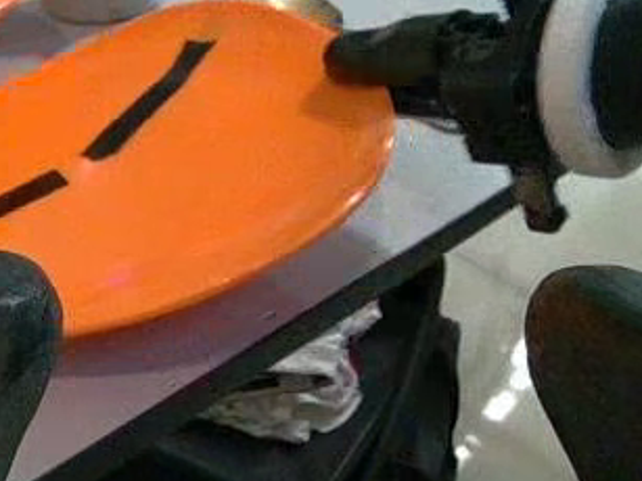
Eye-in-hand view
1. Judging from the image, how far is the surface at [444, 379] from the surface at [525, 57]? (Unit: cm)
~80.7 cm
2. Judging from the image, how far is the surface at [5, 467] from the surface at [609, 122]? (Unit: cm)
~20.7 cm
3. Judging from the image, how far is the surface at [624, 289] from the surface at [542, 390]? (Unit: cm)
~1.9 cm
4. Is the surface at [609, 122] or the surface at [444, 379] the nearer one?
the surface at [609, 122]
5. What's the depth to the surface at [5, 467]? (Unit: cm)
~8.7 cm
6. What distance separates the surface at [159, 151] from the camera? (Unit: cm)
~34.3 cm
7. Which of these is closer to the viewer: the surface at [525, 57] or the surface at [624, 289]?
the surface at [624, 289]
